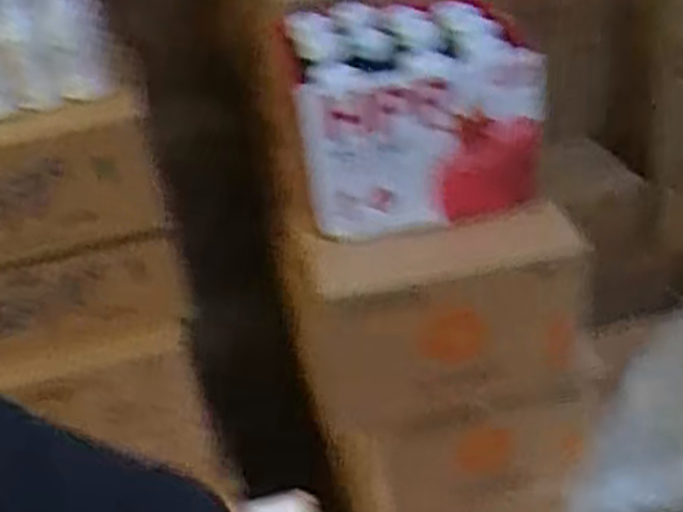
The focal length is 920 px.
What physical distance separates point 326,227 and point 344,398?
0.609ft

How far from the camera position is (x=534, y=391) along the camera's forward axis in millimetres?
985

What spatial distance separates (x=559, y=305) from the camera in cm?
90.0

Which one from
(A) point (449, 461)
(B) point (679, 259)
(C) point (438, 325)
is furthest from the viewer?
(B) point (679, 259)

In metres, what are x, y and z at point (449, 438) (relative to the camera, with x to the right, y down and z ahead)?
(0.118, 0.199, 0.997)

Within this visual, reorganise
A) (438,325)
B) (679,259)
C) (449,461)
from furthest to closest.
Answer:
(679,259) → (449,461) → (438,325)

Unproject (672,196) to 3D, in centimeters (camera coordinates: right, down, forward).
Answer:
(54.5, -9.8, 148.8)

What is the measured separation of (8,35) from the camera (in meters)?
1.064

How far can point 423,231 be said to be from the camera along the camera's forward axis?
92.7 centimetres

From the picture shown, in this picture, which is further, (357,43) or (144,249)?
(144,249)

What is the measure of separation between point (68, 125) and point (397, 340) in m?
0.477

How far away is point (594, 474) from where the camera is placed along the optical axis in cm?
109.6

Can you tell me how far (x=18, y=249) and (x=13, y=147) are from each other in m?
0.135

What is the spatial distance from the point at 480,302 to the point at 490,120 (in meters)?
0.177

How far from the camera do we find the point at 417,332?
917 mm

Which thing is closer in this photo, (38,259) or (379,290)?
(379,290)

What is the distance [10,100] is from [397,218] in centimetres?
50.1

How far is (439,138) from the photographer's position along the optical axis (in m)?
0.888

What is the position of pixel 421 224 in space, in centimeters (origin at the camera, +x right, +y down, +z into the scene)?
(8.3, -3.2, 94.0)

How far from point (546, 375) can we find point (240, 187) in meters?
0.824

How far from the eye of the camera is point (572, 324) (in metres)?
0.937

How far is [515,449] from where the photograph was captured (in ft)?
3.418

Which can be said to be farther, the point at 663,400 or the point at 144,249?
the point at 144,249
